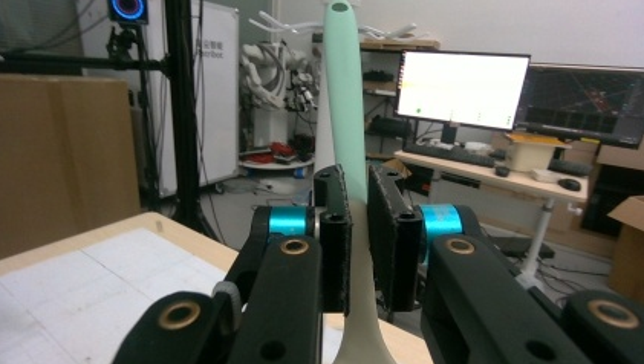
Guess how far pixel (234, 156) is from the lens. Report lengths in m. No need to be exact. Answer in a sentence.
The depth is 2.9 m.
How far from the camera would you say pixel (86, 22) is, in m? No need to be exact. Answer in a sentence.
The camera is 2.1 m from pixel (86, 22).
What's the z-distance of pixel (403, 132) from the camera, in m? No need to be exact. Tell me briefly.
3.1 m or so.
